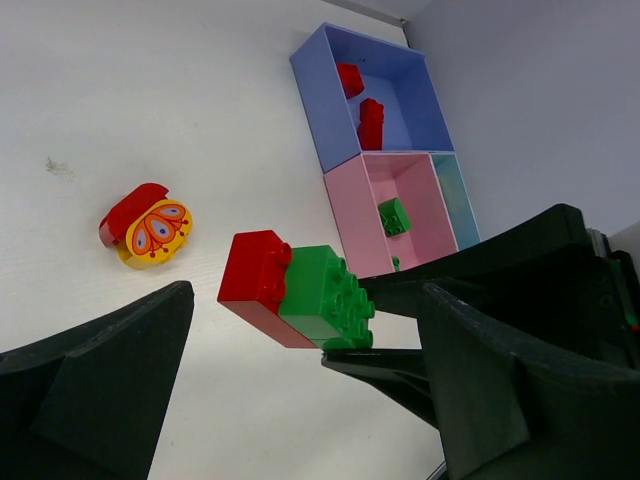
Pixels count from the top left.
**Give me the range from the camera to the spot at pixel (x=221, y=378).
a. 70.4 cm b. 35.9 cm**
b. 35.9 cm

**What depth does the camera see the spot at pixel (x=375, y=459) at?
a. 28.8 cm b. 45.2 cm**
b. 45.2 cm

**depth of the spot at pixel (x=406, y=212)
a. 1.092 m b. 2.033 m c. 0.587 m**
c. 0.587 m

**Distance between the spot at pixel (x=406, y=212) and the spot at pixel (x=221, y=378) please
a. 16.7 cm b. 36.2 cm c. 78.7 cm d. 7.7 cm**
b. 36.2 cm

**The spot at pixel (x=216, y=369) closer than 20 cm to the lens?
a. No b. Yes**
a. No

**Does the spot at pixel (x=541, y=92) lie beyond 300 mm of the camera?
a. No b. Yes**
b. Yes

